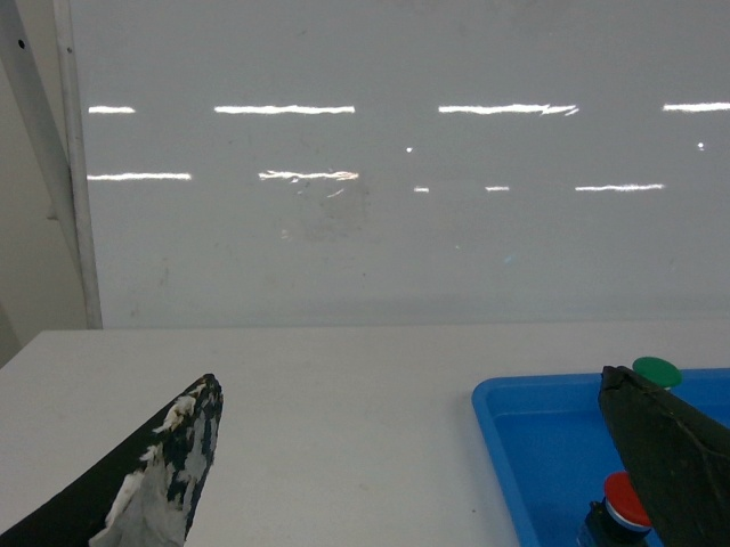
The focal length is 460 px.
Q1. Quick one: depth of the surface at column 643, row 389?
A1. Somewhere near 8.9 centimeters.

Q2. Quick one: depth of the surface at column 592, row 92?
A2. Somewhere near 58.4 centimeters.

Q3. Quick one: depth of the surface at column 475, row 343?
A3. Somewhere near 57.8 centimeters.

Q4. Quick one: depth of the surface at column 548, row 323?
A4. Somewhere near 61.9 centimeters.

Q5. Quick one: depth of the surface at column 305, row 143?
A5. Somewhere near 58.5 centimeters.

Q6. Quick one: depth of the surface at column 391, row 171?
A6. Somewhere near 59.6 centimeters.

